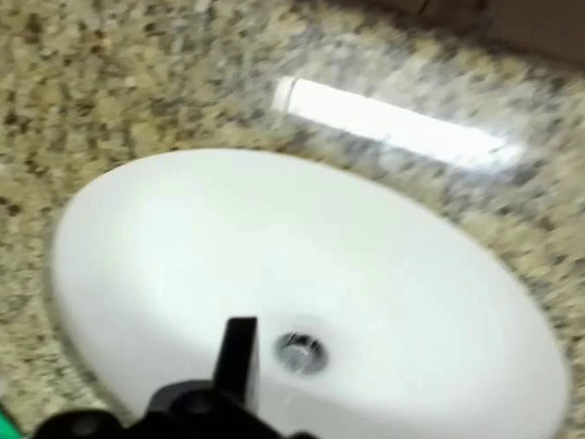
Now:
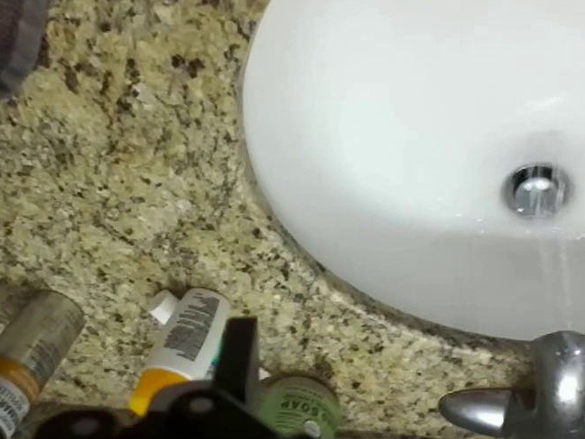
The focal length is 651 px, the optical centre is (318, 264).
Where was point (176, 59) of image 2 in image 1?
[0, 199]
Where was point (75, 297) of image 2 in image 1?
out of view
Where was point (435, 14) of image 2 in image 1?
[206, 238]
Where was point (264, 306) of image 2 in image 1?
[37, 392]
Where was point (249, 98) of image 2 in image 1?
[58, 240]
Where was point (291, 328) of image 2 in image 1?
hidden
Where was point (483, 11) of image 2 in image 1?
[240, 249]
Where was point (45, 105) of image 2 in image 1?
out of view
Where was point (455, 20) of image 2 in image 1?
[220, 247]
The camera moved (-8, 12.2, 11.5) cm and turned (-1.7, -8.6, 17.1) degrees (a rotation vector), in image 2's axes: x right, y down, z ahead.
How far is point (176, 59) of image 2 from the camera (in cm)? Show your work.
Same point in image 1: (0, 199)
Lens distortion: small
Corrected for the turn = (0, 199) rotated by (1.7, 8.6, -17.1) degrees = (105, 261)
Parallax in y = 261 - 59 = 202 px
Pixels from centre = 261 - 264 = -3 px
Depth = (focal length * move down - pixels from centre * move ahead) / parallax = (651 * 12.2 - (-3) * 11.5) / 202 = (7942.2 - (-34.5)) / 202 = 7976.7 / 202 = 39.5 cm
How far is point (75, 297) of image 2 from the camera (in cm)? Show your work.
Same point in image 1: out of view, so can't triangulate
Depth by eye ≈ 53.7 cm
